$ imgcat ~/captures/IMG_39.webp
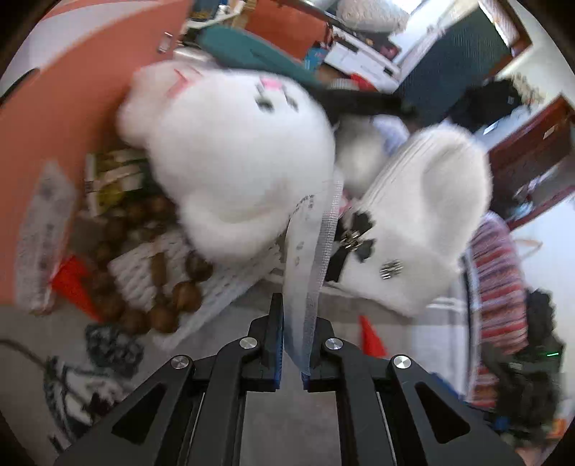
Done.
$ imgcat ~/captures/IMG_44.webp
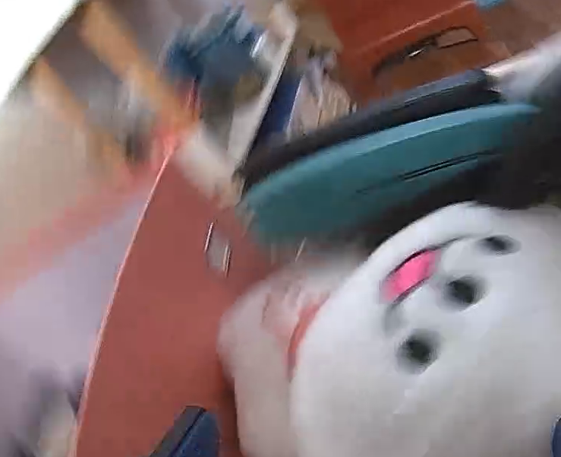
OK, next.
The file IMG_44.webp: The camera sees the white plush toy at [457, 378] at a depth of 11 cm.
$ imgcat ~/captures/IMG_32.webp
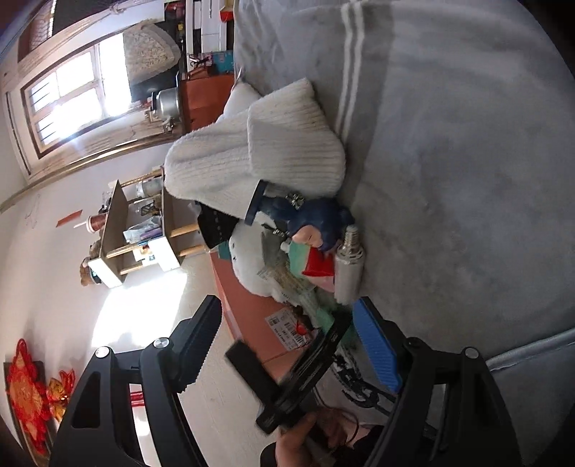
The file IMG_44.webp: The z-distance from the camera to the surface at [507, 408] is 11 cm.
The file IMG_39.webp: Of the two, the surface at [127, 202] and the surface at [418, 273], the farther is the surface at [418, 273].
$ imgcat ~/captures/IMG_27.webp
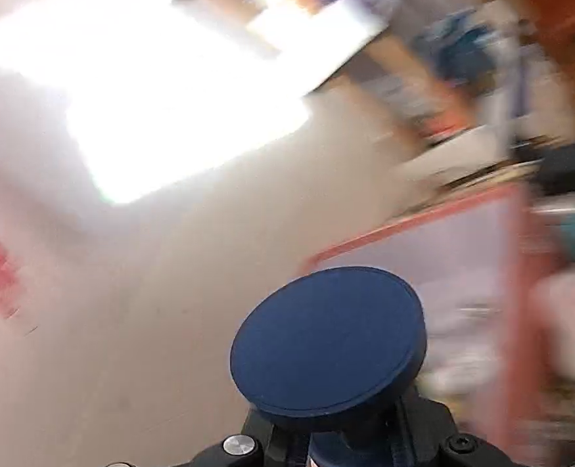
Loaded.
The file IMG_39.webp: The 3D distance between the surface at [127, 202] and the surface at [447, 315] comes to 44 cm.
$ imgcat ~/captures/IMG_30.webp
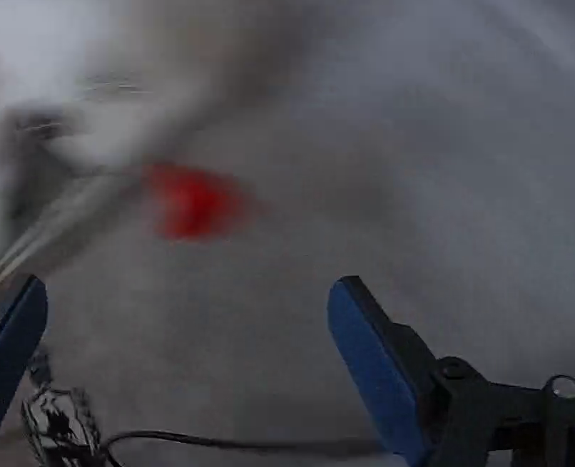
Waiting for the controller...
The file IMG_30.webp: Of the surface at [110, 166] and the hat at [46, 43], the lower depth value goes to the hat at [46, 43].
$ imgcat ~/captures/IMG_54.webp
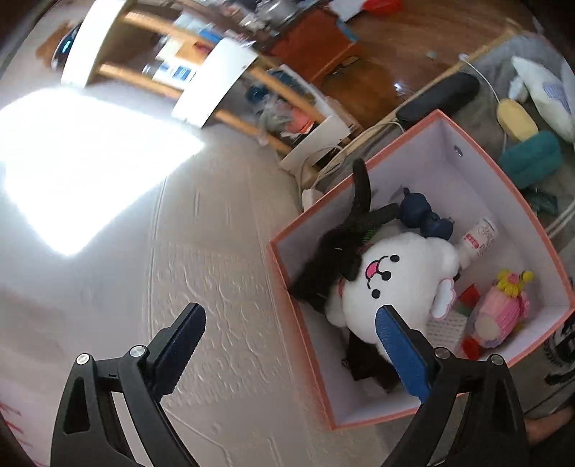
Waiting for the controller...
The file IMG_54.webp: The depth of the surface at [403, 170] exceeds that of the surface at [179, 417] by 11 cm.
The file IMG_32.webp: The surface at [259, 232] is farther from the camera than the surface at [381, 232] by 16 cm.
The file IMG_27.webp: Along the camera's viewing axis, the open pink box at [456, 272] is 42 cm out.
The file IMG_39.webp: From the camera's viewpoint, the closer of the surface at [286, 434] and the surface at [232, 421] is the surface at [232, 421].
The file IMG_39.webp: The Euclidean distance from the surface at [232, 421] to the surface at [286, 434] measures 16 cm.
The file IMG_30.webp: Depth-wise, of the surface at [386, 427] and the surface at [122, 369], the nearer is the surface at [386, 427].
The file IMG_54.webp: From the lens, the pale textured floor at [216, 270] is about 26 cm away.
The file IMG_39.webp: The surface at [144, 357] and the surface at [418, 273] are 23 cm apart.
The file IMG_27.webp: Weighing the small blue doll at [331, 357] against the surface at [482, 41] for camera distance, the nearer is the small blue doll at [331, 357].
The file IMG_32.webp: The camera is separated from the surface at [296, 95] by 18 cm.
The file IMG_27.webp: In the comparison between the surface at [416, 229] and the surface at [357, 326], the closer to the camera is the surface at [357, 326].
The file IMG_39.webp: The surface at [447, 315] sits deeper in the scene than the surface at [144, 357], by 16 cm.
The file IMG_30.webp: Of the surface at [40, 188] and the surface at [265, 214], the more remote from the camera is the surface at [40, 188].
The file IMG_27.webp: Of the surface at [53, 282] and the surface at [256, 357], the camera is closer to the surface at [256, 357].
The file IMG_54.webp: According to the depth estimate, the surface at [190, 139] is 33 cm from the camera.
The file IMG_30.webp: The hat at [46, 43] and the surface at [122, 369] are 21 cm apart.
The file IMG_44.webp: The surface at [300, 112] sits 94 cm from the camera.
